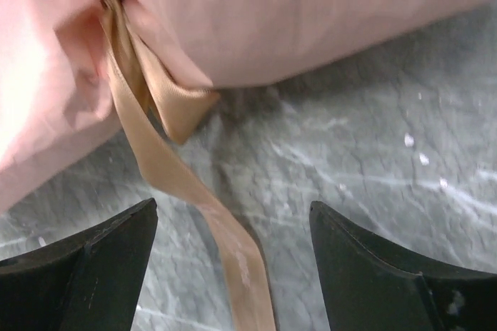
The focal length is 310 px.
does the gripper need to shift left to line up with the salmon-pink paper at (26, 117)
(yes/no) Yes
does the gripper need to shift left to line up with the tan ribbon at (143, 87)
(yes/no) Yes
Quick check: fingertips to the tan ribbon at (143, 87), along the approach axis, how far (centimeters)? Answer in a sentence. In the pointing direction, the distance still to close between the jaws and the tan ribbon at (143, 87) is 2.3cm.
